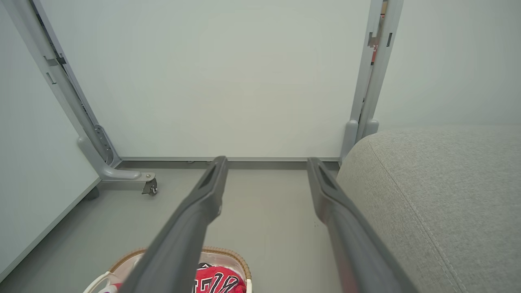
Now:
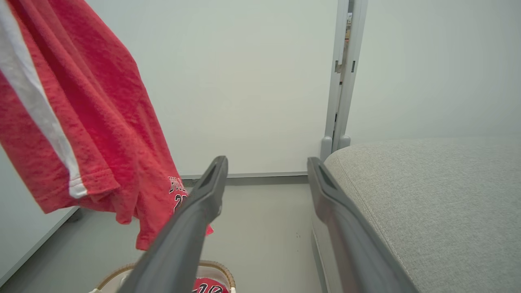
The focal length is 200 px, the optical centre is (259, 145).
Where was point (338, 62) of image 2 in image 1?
[372, 34]
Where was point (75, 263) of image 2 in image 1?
[91, 240]
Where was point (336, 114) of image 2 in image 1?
[364, 96]
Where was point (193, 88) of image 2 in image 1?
[208, 64]
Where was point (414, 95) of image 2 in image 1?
[456, 75]
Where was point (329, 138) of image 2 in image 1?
[354, 122]
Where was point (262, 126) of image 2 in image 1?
[281, 107]
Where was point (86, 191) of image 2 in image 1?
moved
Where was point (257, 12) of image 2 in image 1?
out of view
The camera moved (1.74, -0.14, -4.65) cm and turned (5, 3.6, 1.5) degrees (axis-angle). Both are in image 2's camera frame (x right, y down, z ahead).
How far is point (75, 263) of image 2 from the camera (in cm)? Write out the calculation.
Match in image 1: (91, 240)
Lens distortion: too large to triangulate
Estimated depth ≈ 59.6 cm
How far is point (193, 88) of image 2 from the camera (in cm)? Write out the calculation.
Match in image 1: (208, 64)
Lens distortion: small
With the camera's turn undone = (208, 64) rotated by (-5, -3.6, -1.5) degrees = (194, 84)
Parallax in y = 84 - 88 = -4 px, too small to triangulate
Estimated depth ≈ 67.3 cm
